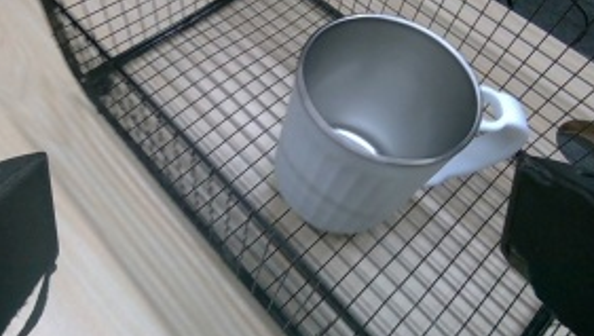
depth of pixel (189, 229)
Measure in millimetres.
approx. 286 millimetres
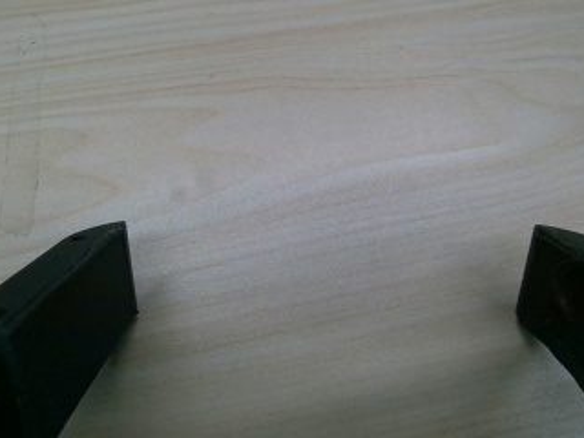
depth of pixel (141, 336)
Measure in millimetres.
approx. 96 millimetres
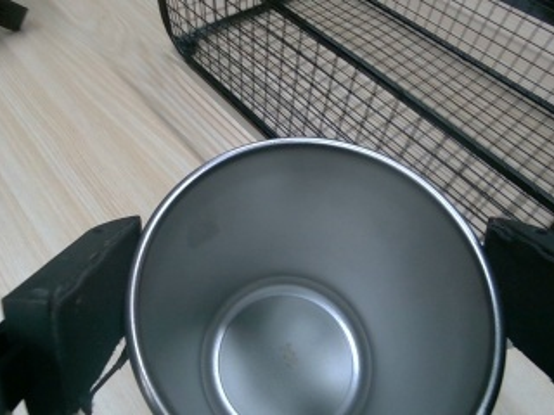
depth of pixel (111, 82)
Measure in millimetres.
approx. 307 millimetres
